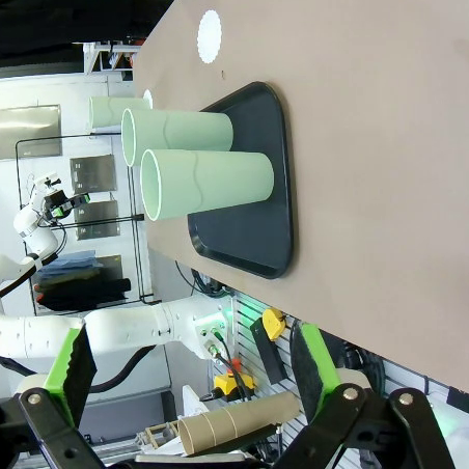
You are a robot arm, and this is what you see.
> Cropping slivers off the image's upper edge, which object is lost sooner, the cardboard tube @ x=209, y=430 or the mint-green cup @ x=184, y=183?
The mint-green cup
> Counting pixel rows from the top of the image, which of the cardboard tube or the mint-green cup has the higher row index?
The cardboard tube
